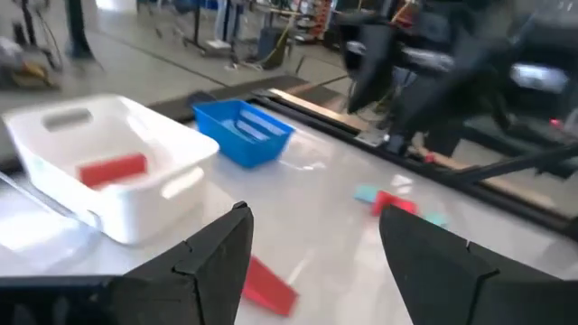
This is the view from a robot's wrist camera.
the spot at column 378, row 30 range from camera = 24.9 centimetres
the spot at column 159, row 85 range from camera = 287.9 centimetres
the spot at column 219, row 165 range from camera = 48.0 centimetres
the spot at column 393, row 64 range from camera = 25.3 centimetres
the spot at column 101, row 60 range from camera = 311.4 centimetres
